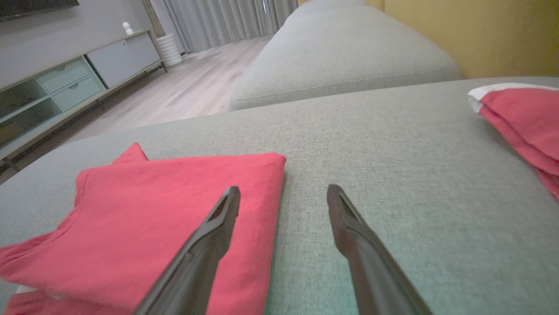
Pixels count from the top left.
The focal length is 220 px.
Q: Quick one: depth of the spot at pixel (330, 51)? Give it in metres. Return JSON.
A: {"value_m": 0.545}
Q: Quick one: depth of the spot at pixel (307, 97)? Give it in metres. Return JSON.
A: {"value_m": 0.494}
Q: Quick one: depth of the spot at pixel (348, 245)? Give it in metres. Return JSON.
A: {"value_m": 0.081}
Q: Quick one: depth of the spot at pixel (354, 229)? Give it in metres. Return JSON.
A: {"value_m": 0.081}
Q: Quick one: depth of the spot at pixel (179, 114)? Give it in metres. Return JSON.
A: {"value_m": 1.507}
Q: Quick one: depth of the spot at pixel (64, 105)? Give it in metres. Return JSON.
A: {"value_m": 1.641}
